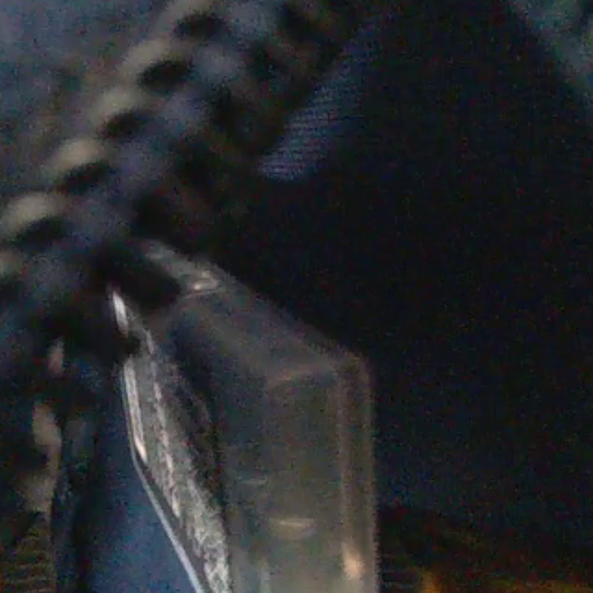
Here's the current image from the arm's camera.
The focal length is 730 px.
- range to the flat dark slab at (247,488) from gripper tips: 1.1 cm
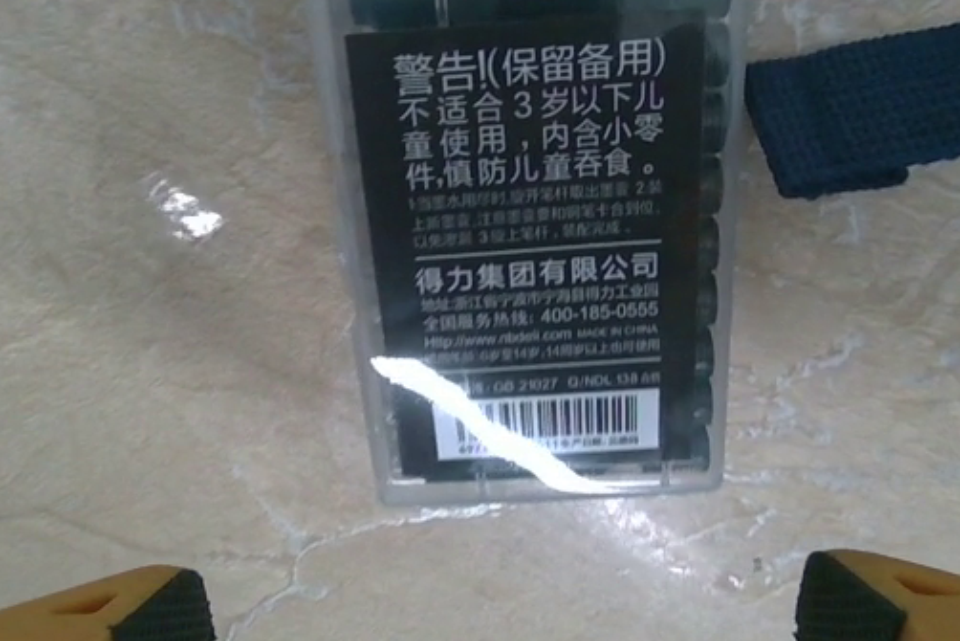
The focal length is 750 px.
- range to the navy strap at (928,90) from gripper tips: 8.8 cm
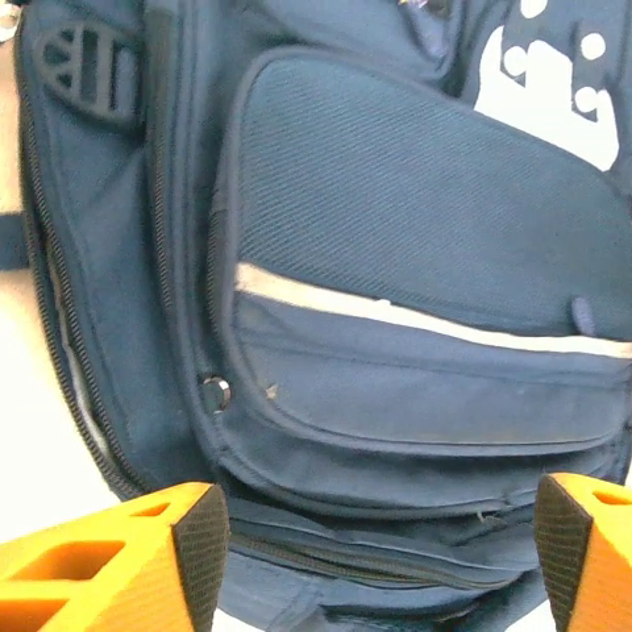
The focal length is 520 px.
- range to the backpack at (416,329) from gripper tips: 11.1 cm
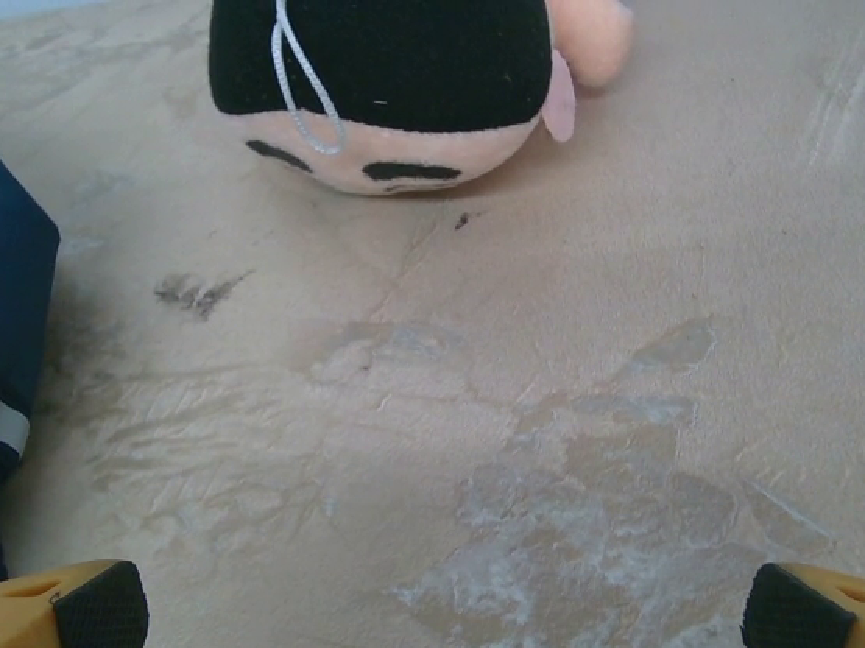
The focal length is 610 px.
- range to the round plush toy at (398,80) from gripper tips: 12.9 cm
